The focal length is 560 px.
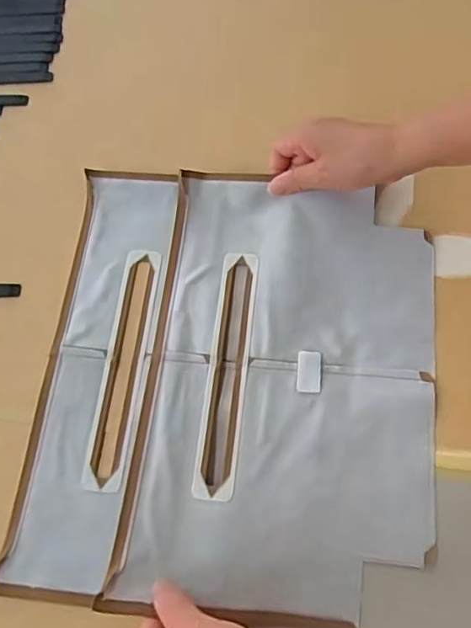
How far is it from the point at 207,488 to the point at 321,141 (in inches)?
11.52

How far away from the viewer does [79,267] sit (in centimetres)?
52.1

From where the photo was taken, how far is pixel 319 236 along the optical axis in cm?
49.1

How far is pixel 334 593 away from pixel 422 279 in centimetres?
25.0

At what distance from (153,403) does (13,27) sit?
0.430m

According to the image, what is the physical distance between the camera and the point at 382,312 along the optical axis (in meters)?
0.481

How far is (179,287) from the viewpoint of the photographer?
0.499 metres

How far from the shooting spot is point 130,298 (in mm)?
515

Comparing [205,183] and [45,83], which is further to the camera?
[45,83]

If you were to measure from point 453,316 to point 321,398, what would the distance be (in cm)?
13.3

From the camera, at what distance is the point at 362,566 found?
44.9 centimetres

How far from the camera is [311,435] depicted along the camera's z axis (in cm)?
46.6

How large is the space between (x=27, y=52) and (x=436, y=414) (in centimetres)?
53.5

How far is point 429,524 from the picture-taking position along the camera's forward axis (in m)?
0.446

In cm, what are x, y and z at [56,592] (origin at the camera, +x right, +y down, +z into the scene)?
(-12.9, 20.0, 47.5)

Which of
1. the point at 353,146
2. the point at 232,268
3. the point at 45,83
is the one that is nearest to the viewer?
the point at 353,146

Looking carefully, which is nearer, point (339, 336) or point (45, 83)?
point (339, 336)

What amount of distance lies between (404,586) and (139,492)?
0.685ft

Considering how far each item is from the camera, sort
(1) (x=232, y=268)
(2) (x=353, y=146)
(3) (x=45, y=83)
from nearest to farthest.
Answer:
(2) (x=353, y=146)
(1) (x=232, y=268)
(3) (x=45, y=83)

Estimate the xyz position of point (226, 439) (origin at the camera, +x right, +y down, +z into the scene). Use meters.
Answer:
(-0.005, 0.096, 0.477)

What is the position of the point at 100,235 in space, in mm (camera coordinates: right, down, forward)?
(-122, -76, 524)

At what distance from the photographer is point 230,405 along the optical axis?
483 mm
